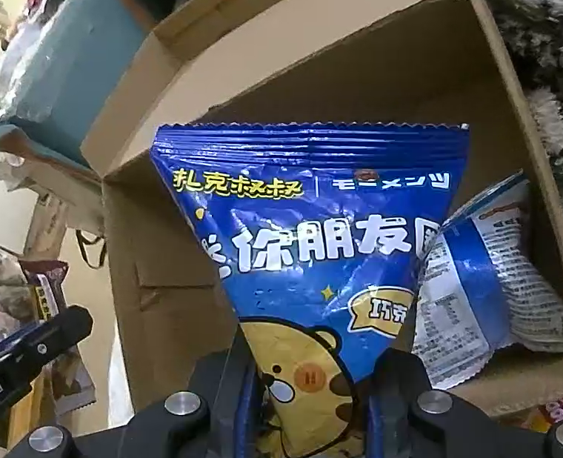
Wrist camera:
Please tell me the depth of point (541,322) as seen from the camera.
19.1 centimeters.

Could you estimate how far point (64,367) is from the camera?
22.8 centimeters.

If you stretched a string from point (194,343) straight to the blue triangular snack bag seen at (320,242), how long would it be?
28.7 centimeters.

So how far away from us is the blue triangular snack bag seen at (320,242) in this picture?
9.0 centimeters.

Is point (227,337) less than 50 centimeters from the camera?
Yes.

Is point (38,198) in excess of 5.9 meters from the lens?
No.

